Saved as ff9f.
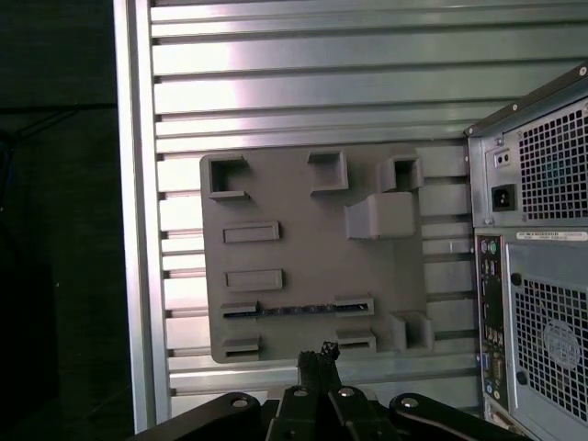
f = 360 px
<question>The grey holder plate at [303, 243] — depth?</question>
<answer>Approx. 36.1 centimetres.</answer>
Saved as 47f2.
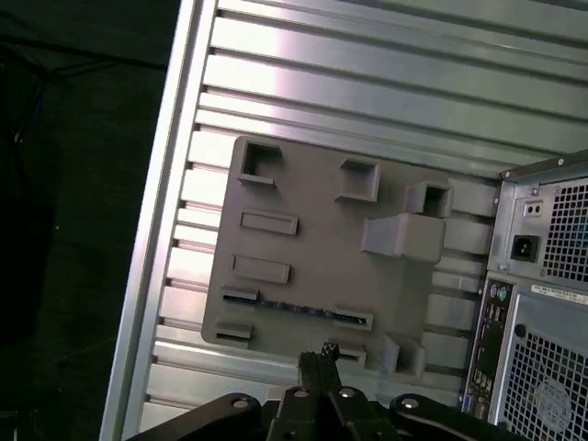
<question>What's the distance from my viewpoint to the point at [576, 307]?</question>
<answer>Approx. 24.5 centimetres.</answer>
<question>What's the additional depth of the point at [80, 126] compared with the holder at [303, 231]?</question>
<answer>Approx. 79.4 centimetres.</answer>
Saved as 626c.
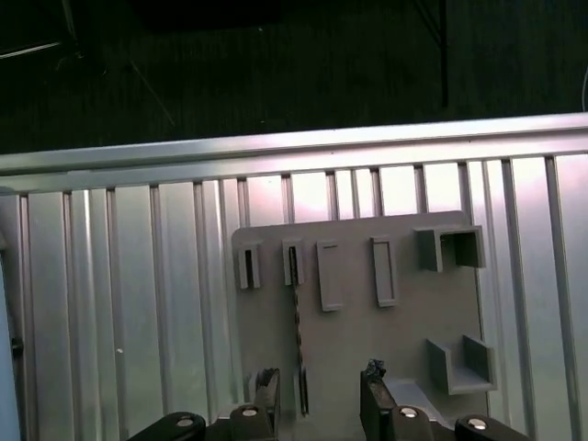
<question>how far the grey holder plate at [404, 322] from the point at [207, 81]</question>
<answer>Approx. 103.7 centimetres.</answer>
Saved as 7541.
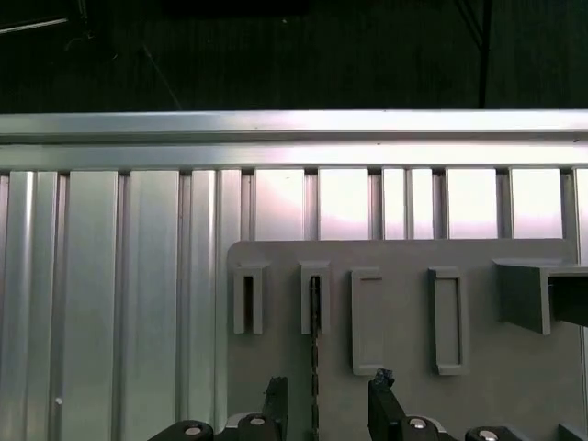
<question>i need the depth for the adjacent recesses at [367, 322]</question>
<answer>Approx. 20.7 centimetres.</answer>
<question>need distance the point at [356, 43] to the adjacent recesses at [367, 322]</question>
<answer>Approx. 101.2 centimetres.</answer>
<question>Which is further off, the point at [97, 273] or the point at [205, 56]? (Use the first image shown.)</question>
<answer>The point at [97, 273].</answer>
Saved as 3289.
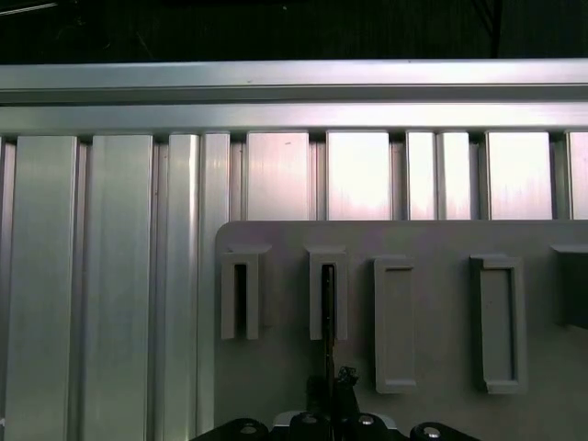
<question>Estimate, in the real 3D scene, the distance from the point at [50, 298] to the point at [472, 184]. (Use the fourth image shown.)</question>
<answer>Approx. 27.2 centimetres.</answer>
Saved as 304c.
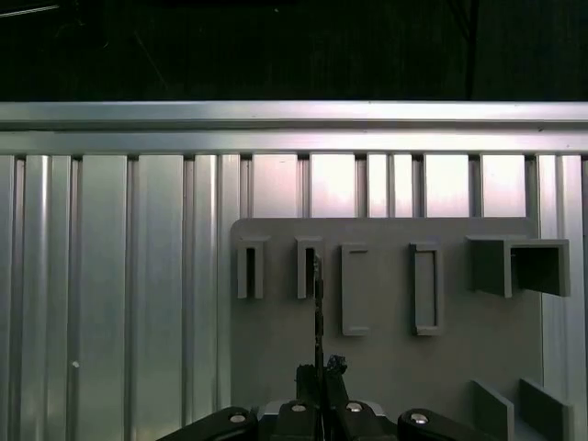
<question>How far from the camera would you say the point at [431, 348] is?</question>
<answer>Approx. 24.0 centimetres.</answer>
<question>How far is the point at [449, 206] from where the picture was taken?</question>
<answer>Approx. 25.0 centimetres.</answer>
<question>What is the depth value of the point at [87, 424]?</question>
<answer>Approx. 24.5 centimetres.</answer>
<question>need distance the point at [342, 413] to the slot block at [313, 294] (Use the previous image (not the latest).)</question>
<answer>Approx. 4.9 centimetres.</answer>
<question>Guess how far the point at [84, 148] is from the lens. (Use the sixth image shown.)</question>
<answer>Approx. 24.9 centimetres.</answer>
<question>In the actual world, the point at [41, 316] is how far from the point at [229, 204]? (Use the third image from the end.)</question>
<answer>Approx. 13.6 centimetres.</answer>
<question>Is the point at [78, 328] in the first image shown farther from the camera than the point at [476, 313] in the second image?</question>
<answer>Yes.</answer>
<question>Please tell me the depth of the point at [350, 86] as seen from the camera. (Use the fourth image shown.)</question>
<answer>Approx. 102.0 centimetres.</answer>
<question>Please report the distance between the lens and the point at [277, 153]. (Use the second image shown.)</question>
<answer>Approx. 35.3 centimetres.</answer>
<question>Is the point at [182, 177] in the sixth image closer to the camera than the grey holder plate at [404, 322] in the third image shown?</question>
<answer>Yes.</answer>
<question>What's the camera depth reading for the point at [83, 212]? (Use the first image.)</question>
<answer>Approx. 114.8 centimetres.</answer>
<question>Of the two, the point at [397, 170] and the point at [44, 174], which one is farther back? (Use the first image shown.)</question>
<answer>The point at [44, 174].</answer>
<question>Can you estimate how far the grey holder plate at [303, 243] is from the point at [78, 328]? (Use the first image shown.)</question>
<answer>Approx. 108.9 centimetres.</answer>
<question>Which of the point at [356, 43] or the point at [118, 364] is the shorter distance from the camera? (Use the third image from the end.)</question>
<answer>The point at [118, 364].</answer>
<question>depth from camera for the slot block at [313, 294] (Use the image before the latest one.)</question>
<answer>Approx. 15.2 centimetres.</answer>
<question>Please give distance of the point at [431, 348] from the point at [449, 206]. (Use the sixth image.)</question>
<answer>Approx. 9.7 centimetres.</answer>
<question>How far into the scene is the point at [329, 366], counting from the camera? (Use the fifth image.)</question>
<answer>Approx. 14.2 centimetres.</answer>
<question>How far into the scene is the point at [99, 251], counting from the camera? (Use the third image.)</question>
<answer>Approx. 32.2 centimetres.</answer>
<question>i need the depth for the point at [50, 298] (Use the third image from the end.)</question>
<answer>Approx. 22.3 centimetres.</answer>
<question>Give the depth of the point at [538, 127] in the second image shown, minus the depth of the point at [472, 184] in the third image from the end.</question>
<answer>14.7 centimetres.</answer>
